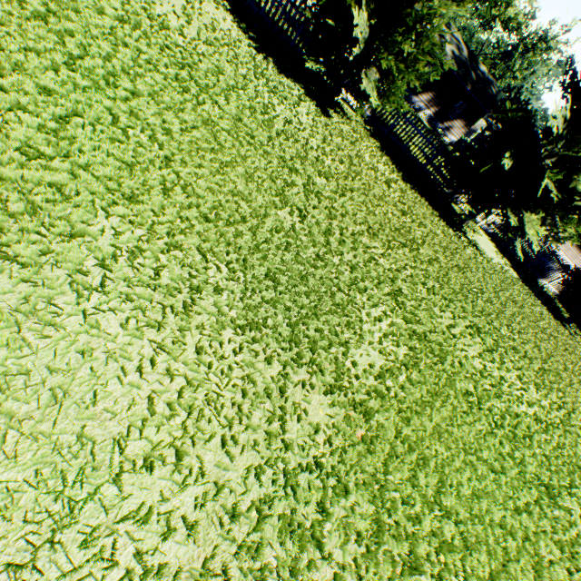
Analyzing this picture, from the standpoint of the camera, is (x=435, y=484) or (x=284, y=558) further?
(x=435, y=484)

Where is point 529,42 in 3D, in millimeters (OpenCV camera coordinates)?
(38624, -40090, 46906)

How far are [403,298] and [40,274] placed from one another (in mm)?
5325

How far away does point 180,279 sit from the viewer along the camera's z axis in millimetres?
2895

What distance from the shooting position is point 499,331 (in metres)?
7.98

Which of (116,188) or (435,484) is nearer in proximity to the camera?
(116,188)

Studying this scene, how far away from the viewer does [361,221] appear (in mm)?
6281

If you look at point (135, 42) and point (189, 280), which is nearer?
point (189, 280)

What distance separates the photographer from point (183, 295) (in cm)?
284

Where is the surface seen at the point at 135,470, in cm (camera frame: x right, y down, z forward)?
(-102, 119, 192)

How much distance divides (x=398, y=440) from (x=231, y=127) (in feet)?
17.8

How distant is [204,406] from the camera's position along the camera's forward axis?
234 centimetres

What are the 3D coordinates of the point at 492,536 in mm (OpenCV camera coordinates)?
(2462, 2993, 3541)

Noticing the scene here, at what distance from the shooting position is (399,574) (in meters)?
2.64

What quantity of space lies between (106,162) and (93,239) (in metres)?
1.03

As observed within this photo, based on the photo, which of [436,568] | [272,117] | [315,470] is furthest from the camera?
[272,117]

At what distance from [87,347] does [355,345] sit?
9.84 ft

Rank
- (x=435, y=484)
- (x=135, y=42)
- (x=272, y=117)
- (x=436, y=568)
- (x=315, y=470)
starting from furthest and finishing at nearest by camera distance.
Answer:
1. (x=272, y=117)
2. (x=135, y=42)
3. (x=435, y=484)
4. (x=436, y=568)
5. (x=315, y=470)

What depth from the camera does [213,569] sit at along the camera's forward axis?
191 centimetres

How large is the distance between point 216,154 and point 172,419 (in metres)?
3.65

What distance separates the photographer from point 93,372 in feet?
6.75

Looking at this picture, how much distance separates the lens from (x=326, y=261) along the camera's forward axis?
14.9ft

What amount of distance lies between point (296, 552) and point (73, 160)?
3.97 m
